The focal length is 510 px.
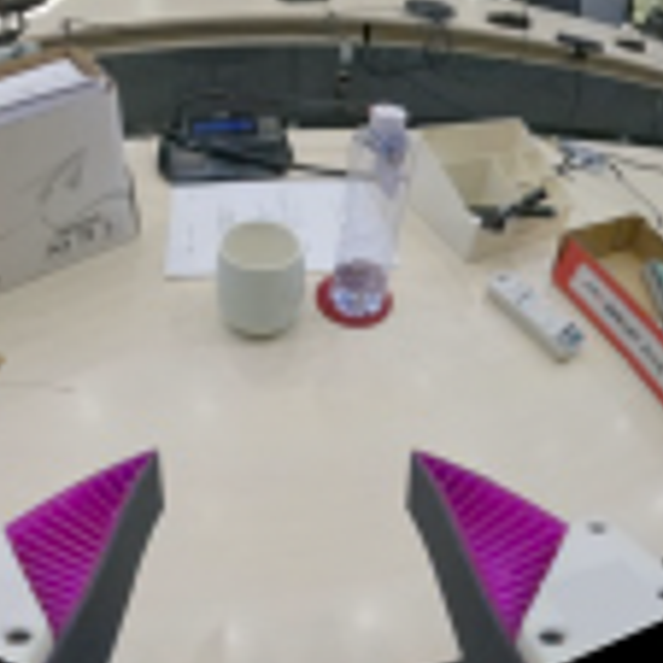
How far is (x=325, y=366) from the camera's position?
0.535 metres

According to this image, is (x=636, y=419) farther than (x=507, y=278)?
No

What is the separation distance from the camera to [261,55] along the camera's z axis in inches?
79.38

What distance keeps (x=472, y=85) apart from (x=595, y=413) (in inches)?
86.65

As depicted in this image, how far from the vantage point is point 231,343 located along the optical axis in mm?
541

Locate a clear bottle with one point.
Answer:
(378, 173)

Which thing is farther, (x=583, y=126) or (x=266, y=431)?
(x=583, y=126)

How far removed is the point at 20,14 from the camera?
120.56 inches

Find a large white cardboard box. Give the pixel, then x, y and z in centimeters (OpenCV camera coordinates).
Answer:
[2, 184], at (-35.5, -15.0, 45.6)

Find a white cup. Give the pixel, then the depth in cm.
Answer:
(261,278), 48.2 cm

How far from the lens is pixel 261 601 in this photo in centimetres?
36.4

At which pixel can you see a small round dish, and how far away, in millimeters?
(331,308), 595 millimeters

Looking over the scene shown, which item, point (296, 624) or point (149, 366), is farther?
point (149, 366)

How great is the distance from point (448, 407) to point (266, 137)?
0.525 meters

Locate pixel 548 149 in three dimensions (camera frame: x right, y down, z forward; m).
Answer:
(0.471, -0.372, 0.975)

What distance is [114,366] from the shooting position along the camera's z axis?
498mm

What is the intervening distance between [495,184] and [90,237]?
22.40 inches

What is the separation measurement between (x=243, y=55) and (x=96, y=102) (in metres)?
1.785

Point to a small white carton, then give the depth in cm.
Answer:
(530, 308), 59.6 cm

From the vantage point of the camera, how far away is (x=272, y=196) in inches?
28.90

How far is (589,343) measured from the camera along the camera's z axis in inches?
23.61

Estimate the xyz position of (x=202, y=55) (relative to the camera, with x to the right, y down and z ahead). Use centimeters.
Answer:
(-54.0, -116.4, 190.5)
